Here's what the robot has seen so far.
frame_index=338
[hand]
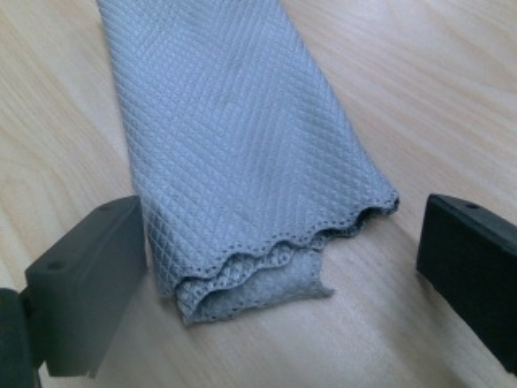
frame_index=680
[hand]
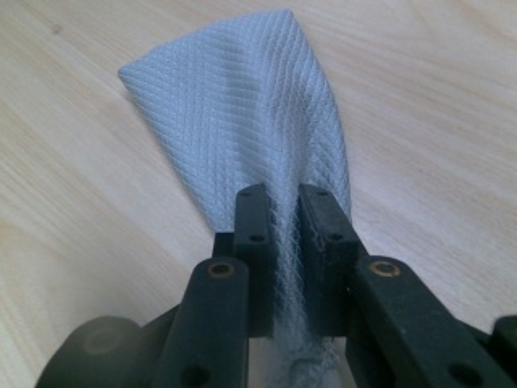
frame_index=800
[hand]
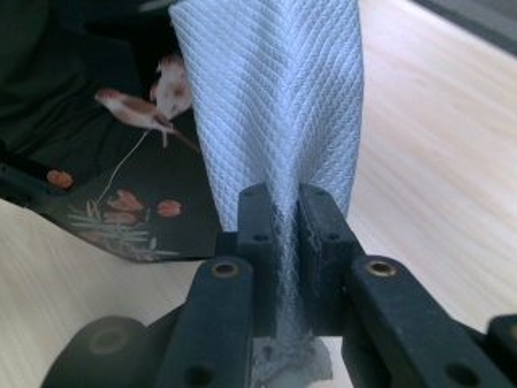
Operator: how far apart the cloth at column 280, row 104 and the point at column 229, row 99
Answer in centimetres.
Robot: 1.7 centimetres.
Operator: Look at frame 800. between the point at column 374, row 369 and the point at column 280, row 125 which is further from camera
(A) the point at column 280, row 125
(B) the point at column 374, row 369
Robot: A
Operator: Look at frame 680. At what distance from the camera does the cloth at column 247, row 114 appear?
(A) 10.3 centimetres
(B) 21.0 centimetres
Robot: A
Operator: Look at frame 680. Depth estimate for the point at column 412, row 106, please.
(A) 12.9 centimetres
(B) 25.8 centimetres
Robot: A
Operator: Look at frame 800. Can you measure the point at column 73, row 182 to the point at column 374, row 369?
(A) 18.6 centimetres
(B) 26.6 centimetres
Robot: A
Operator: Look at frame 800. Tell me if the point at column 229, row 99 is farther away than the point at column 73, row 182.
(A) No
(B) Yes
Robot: A
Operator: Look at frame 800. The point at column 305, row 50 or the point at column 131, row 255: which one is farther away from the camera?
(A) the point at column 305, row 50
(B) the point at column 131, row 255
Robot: B
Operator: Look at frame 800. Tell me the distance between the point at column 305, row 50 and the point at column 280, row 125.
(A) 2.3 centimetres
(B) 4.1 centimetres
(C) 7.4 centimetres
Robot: A
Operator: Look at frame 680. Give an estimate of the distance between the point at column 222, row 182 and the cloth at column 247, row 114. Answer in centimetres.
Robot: 2.1 centimetres.
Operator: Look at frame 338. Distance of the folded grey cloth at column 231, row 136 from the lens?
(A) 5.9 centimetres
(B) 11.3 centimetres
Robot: B
